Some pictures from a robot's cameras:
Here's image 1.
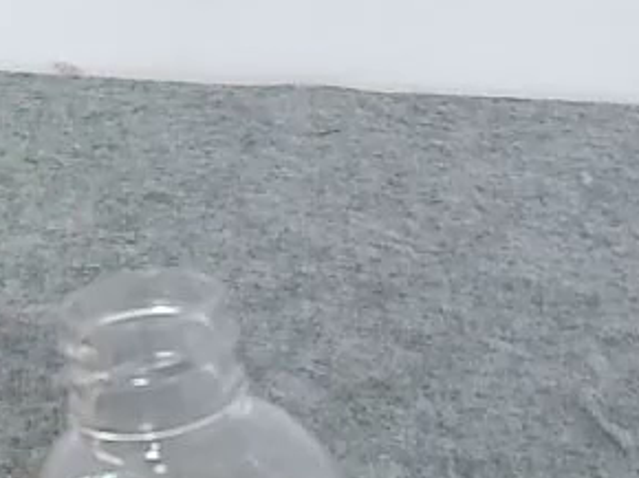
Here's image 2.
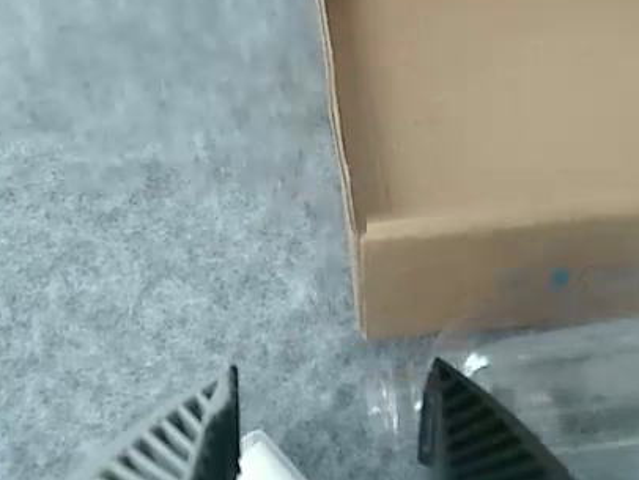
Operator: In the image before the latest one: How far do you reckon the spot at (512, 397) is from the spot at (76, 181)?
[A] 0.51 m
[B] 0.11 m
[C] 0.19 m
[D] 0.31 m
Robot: C
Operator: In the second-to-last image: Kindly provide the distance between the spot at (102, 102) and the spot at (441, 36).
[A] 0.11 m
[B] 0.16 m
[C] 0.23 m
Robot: B
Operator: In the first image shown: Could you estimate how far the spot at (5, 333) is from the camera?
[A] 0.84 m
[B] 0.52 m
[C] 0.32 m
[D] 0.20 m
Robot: C
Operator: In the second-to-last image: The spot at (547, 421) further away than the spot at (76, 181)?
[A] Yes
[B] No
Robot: B
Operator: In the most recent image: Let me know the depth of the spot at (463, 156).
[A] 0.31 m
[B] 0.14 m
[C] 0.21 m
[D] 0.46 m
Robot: C
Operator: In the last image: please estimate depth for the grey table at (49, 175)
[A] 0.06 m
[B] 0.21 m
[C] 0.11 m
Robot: B
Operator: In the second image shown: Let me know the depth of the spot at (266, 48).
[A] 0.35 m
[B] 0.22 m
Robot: B
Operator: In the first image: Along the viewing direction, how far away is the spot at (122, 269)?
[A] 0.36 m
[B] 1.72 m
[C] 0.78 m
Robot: A
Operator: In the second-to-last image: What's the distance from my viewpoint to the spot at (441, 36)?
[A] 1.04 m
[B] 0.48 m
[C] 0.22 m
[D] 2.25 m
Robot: B
